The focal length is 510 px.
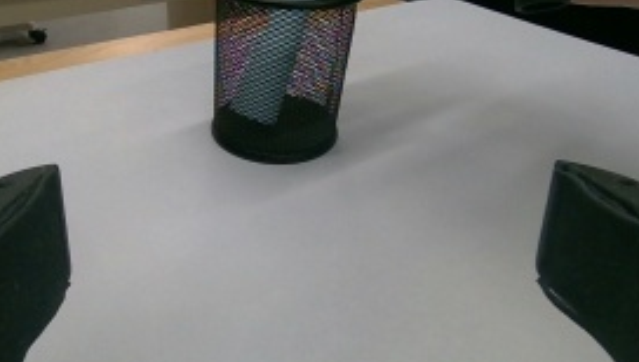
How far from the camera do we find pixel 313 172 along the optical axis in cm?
30.5

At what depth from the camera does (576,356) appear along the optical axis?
0.721 feet

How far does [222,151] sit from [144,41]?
24.9 centimetres

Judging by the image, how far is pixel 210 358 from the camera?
194 millimetres

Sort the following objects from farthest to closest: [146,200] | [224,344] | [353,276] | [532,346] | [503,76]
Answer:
[503,76]
[146,200]
[353,276]
[532,346]
[224,344]

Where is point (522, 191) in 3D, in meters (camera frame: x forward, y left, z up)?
(0.314, -0.116, -0.006)

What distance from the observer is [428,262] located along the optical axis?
10.01 inches

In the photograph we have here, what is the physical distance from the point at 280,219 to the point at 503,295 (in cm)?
10.9

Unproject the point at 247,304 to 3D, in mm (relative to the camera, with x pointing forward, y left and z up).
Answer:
(219, 31, -52)

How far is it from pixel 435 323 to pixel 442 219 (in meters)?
0.072

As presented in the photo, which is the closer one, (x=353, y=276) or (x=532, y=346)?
(x=532, y=346)

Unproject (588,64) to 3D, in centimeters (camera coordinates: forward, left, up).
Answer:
(49.4, -24.2, 10.7)

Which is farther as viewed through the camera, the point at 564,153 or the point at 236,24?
the point at 564,153

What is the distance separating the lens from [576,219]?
0.088m

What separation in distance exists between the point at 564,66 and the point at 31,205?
502 millimetres

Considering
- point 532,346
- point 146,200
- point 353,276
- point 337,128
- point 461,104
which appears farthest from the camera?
point 461,104

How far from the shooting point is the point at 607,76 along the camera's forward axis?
47.6 cm

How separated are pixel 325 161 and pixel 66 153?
0.158m

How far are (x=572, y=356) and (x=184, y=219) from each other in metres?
0.179

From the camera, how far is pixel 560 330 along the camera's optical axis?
22.9 centimetres

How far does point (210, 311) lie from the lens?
8.37 inches

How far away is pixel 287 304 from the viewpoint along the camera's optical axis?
222 millimetres

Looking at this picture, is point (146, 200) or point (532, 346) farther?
point (146, 200)
